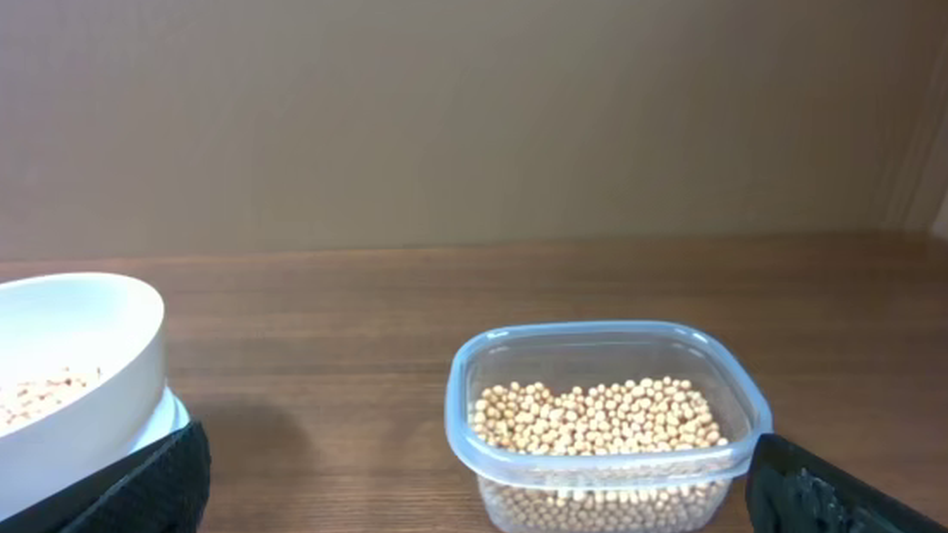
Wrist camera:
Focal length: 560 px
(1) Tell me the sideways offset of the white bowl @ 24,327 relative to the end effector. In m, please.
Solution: 0.290 m left
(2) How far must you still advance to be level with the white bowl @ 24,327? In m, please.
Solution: 0.225 m
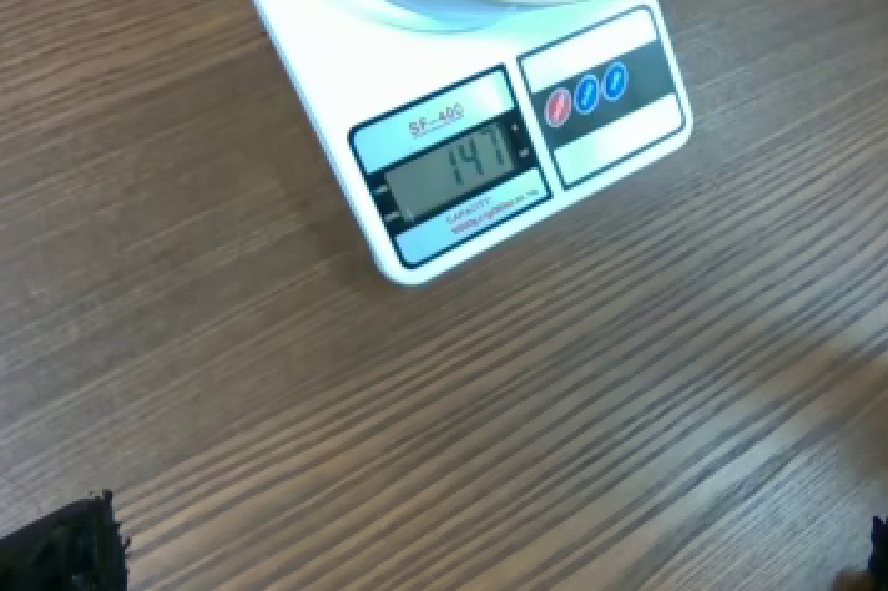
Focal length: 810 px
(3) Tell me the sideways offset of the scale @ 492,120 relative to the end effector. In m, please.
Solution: 0.010 m left
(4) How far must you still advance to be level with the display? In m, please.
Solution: 0.216 m
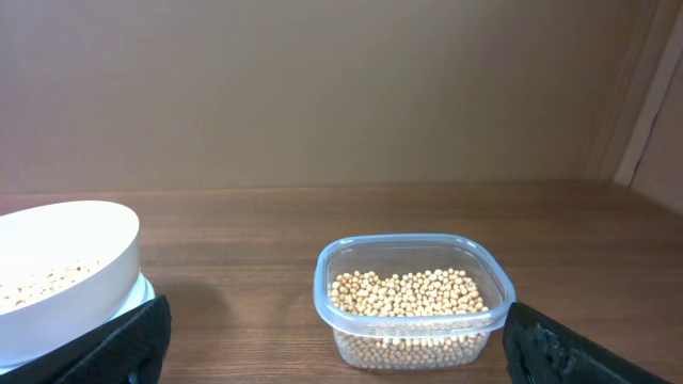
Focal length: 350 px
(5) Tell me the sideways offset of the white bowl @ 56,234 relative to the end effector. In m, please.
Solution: 0.289 m left
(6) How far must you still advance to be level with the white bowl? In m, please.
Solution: 0.225 m
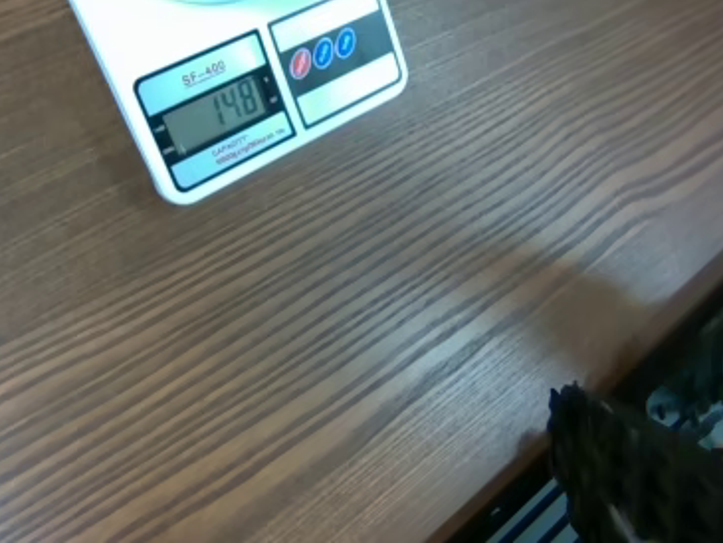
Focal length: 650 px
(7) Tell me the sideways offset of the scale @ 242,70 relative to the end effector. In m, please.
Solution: 0.013 m left
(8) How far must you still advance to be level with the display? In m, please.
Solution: 0.217 m
